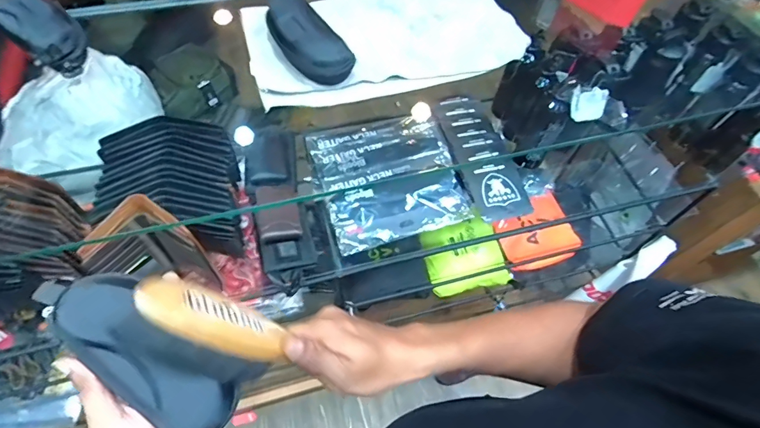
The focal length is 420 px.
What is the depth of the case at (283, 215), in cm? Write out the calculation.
Edge pixels: (279, 185), (278, 241)
Real span across the line of sight ≈ 9.9 cm
Apparent span = sqrt((279 - 278)^2 + (241 - 185)^2) = 56 px
Depth = focal length * real span / apparent span = 420 * 9.9 / 56 = 74.2 cm
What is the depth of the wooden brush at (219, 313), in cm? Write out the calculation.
Edge pixels: (133, 294), (286, 358)
Real span across the line of sight ≈ 12.3 cm
Apparent span = sqrt((286 - 133)^2 + (358 - 294)^2) = 166 px
Depth = focal length * real span / apparent span = 420 * 12.3 / 166 = 31.1 cm
